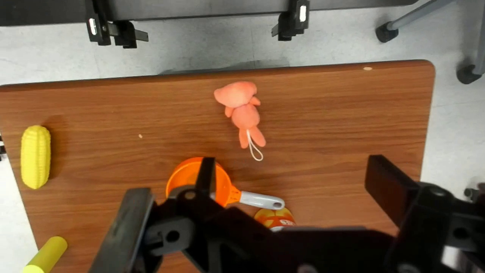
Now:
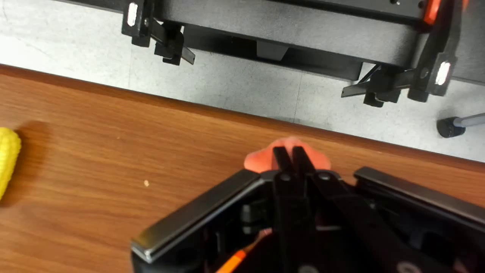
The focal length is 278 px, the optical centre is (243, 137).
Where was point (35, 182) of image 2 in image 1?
[68, 155]
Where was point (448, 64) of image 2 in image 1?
[304, 7]
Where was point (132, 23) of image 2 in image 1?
[95, 33]
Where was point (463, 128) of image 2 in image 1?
[396, 30]
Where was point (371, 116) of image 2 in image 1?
[319, 40]
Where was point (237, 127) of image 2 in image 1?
[186, 84]
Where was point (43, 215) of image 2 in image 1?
[81, 175]
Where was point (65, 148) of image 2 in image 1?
[80, 128]
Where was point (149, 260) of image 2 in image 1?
on the gripper
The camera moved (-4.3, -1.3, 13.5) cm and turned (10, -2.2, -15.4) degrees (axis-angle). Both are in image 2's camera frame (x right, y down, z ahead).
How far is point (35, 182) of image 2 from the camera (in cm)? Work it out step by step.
In image 1: (68, 155)
Lens distortion: small
Without the rotation = (68, 155) rotated by (-10, 2.2, 15.4) degrees = (76, 157)
Disparity in x = 76 - 35 = 41 px
Pixels from centre = 76 - 243 = -167 px
Depth = (focal length · move right - pixels from centre · move ahead) / disparity = (278 · (-4.3) - (-167) · 13.5) / 41 = (-1195.4 - (-2254.5)) / 41 = 1059.1 / 41 = 25.8 cm
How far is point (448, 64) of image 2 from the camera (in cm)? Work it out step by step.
In image 1: (304, 7)
Lens distortion: small
Without the rotation = (304, 7) rotated by (-10, 2.2, 15.4) degrees = (336, 81)
Disparity in x = 336 - 448 = -112 px
Pixels from centre = 336 - 243 = 93 px
Depth = (focal length · move right - pixels from centre · move ahead) / disparity = (278 · (-4.3) - 93 · 13.5) / (-112) = (-1195.4 - 1255.5) / (-112) = -2450.9 / (-112) = 21.9 cm
